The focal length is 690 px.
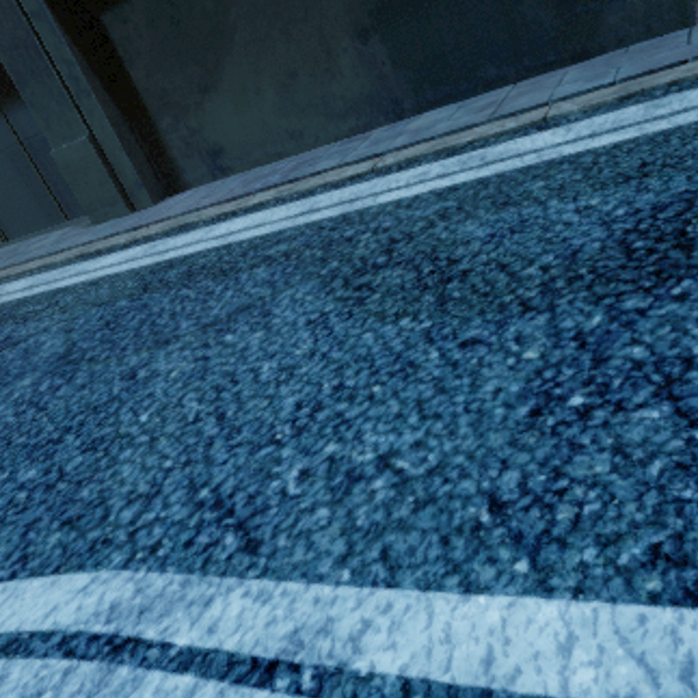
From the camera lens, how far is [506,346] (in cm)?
212

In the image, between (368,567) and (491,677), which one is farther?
(368,567)

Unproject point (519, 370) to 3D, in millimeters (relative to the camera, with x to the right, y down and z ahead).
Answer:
(493, 63, 1977)

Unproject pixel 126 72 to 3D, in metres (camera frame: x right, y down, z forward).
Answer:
(-2.15, -2.68, 6.80)

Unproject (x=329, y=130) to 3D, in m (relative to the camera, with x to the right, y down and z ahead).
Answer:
(-0.17, -1.97, 6.28)

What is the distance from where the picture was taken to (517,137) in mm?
4320

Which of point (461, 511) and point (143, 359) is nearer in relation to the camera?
point (461, 511)

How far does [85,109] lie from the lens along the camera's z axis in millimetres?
6934

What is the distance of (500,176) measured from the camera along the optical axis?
144 inches

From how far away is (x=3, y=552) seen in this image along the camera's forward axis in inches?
88.8

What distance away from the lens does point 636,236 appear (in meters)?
2.42

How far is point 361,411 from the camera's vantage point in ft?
6.98

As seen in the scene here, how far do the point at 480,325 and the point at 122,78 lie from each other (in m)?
5.87

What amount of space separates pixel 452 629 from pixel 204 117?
6298 millimetres

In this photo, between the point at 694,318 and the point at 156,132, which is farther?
the point at 156,132

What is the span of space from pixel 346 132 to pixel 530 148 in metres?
2.68

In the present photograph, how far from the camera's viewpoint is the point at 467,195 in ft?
11.8

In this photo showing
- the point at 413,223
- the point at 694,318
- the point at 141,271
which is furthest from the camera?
the point at 141,271

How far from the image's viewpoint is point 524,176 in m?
3.50

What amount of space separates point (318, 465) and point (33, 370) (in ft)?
8.50

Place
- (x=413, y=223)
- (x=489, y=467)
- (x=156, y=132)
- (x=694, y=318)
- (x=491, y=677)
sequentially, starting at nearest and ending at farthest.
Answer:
(x=491, y=677) < (x=489, y=467) < (x=694, y=318) < (x=413, y=223) < (x=156, y=132)

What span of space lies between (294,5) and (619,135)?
3424 mm

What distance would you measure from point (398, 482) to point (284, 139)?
534cm
